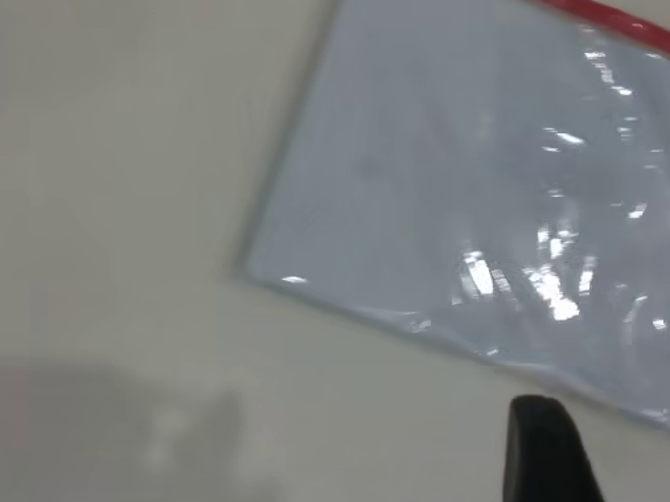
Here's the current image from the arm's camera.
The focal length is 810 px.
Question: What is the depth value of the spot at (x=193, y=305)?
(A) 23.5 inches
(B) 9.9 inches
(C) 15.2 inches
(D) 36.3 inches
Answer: (C) 15.2 inches

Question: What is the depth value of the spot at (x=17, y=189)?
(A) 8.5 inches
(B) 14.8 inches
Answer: (B) 14.8 inches

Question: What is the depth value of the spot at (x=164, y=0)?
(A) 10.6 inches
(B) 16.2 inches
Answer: (B) 16.2 inches

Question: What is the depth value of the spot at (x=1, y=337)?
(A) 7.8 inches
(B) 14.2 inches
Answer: (B) 14.2 inches

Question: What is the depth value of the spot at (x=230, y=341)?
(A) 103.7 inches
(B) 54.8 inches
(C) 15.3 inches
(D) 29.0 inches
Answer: (C) 15.3 inches

